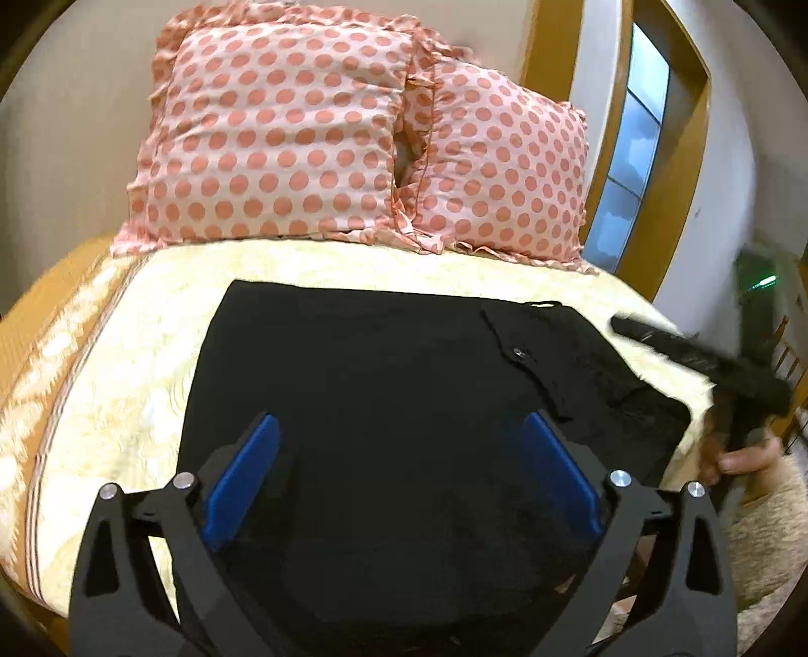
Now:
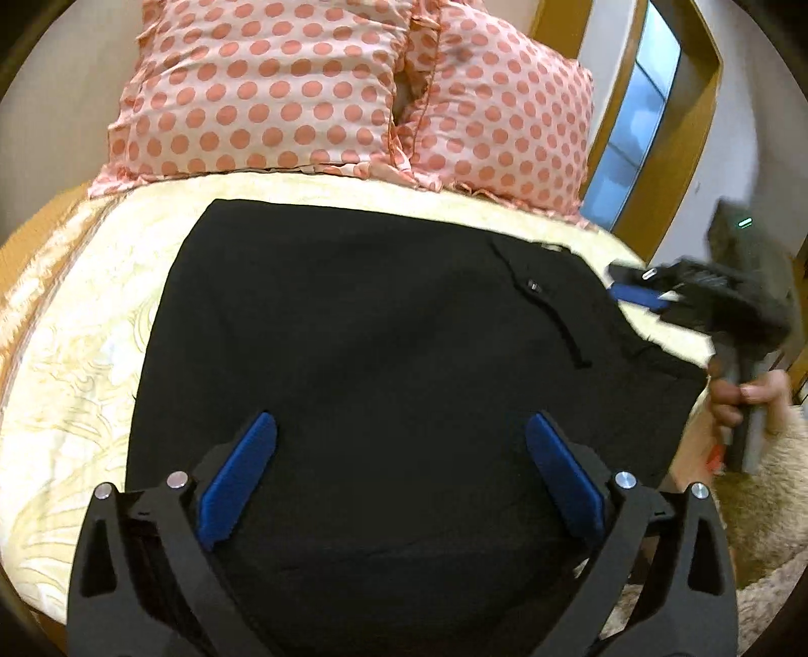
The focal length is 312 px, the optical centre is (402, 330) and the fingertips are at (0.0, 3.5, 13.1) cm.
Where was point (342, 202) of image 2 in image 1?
[347, 277]
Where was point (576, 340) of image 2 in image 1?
[555, 401]
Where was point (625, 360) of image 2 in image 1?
[609, 408]
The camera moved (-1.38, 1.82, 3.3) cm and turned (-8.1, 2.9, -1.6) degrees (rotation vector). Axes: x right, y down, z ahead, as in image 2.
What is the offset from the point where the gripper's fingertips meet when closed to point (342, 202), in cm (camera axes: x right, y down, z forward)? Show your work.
Match in image 1: (347, 277)
Lens distortion: too large to triangulate
Estimated depth ≈ 31.3 cm
Right of the camera ≈ -6.6 cm
Down from the camera ≈ -13.9 cm
From the fingertips = (right, down, depth) - fingertips = (-6.6, -13.9, 31.3) - (0.0, 3.5, 13.1) = (-6.6, -17.4, 18.2) cm
Between the fingers? no
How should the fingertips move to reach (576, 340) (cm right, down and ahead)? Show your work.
Match in image 1: (555, 401)
Lens distortion: significant, but it mostly cancels in the depth
Without the rotation = (555, 401) rotated by (8.1, -2.9, 1.6) degrees = (531, 358)
Disparity in x = 531 - 576 = -45 px
Pixels from centre = 531 - 402 = 129 px
Depth = (focal length × move right - pixels from centre × move ahead) / disparity = (312 × (-1.38) - 129 × 3.3) / (-45) = (-430.56 - 425.7) / (-45) = -856.26 / (-45) = 19.0 cm
Right of the camera ≈ 11.9 cm
Down from the camera ≈ 0.7 cm
From the fingertips = (right, down, depth) - fingertips = (11.9, 0.7, 19.0) - (0.0, 3.5, 13.1) = (11.9, -2.8, 5.9) cm
Between the fingers? no
